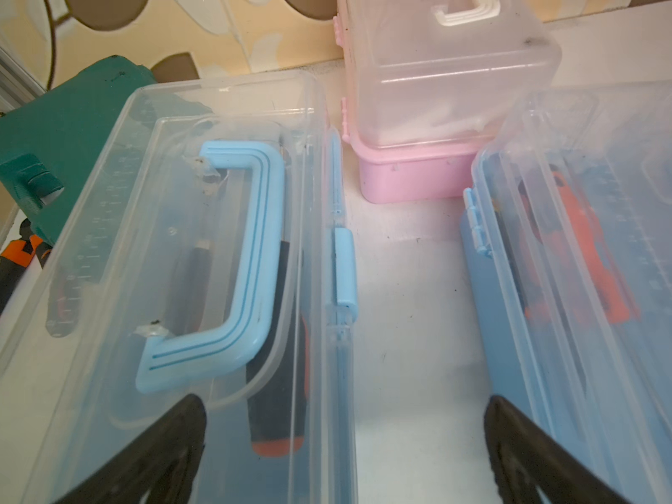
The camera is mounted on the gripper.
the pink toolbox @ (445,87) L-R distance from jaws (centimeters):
right: 6.9
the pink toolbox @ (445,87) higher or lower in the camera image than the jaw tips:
higher
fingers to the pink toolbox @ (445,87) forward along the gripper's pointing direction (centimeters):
15.8
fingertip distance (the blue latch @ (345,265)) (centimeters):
8.6
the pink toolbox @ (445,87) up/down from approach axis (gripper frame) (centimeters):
up: 9.3
